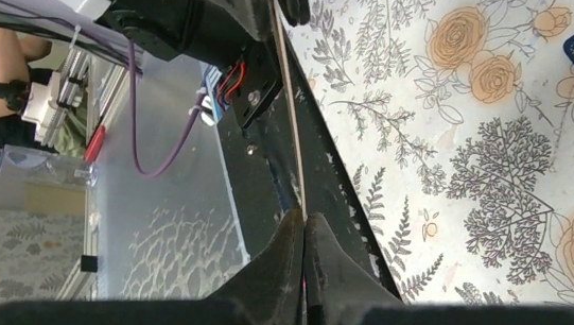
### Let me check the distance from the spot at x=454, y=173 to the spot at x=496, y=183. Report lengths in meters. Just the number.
0.026

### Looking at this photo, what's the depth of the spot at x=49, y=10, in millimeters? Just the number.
717

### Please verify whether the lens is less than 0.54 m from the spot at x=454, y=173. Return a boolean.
True

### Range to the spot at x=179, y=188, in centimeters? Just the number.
54.6

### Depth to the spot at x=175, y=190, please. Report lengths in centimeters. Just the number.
55.5

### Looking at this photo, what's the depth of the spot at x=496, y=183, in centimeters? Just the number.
23.2

